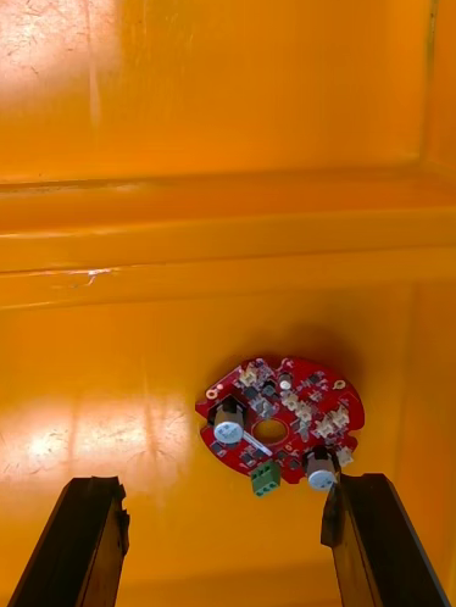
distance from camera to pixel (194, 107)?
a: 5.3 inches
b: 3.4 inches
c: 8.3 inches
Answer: c
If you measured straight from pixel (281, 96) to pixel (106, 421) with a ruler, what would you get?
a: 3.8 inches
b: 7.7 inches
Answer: b
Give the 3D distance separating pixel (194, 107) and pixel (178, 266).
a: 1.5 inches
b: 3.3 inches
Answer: b
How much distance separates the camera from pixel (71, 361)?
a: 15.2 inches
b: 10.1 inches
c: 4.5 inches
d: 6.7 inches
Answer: b
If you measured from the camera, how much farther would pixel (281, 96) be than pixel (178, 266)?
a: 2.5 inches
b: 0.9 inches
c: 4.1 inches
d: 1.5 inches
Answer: d
